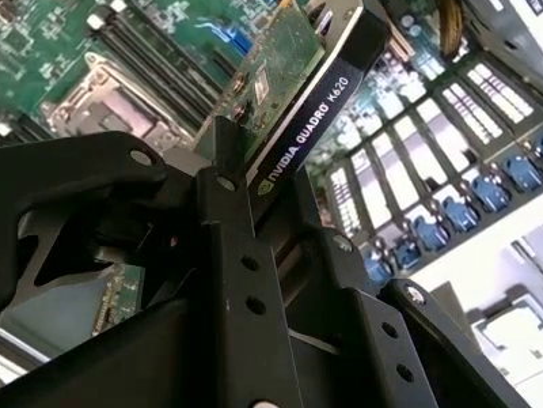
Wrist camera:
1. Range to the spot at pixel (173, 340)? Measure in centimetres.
~7.9 cm.
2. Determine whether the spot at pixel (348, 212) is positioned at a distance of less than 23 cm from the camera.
No.
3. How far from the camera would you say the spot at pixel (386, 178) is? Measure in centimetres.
~37.4 cm.
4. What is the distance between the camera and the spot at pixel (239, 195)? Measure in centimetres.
~11.6 cm.
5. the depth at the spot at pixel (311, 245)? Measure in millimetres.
~119 mm.
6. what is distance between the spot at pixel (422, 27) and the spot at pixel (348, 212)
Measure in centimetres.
~13.9 cm.
